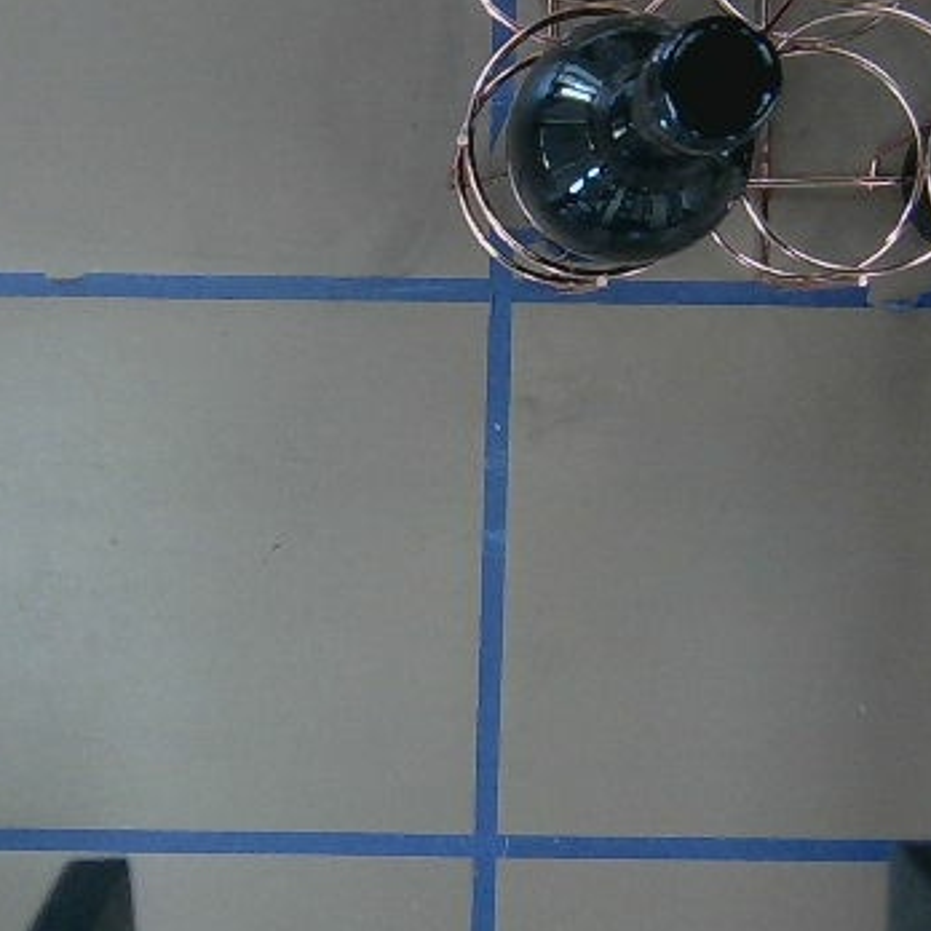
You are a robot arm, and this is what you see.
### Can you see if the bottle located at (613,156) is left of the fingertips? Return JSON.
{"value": false}

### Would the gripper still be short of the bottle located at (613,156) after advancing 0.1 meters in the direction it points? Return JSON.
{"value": true}

